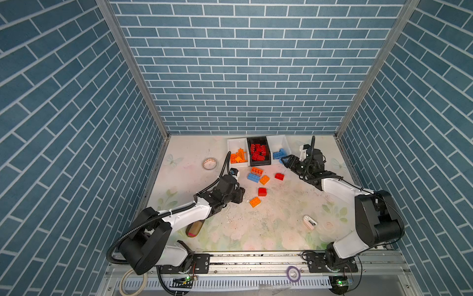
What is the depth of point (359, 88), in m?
1.008
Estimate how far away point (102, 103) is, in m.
0.711
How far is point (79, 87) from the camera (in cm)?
61.6
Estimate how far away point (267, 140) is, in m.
1.101
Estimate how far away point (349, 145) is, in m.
1.169
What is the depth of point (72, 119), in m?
0.589
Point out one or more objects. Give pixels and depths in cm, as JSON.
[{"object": "white pink small device", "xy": [309, 222], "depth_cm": 84.6}, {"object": "red curved lego", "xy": [277, 175], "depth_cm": 102.0}, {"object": "purple tape ring", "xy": [293, 274], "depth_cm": 73.1}]
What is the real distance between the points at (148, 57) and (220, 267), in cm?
101.0
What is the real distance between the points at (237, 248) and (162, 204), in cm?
43.7
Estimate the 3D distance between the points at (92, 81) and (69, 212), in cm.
45.8
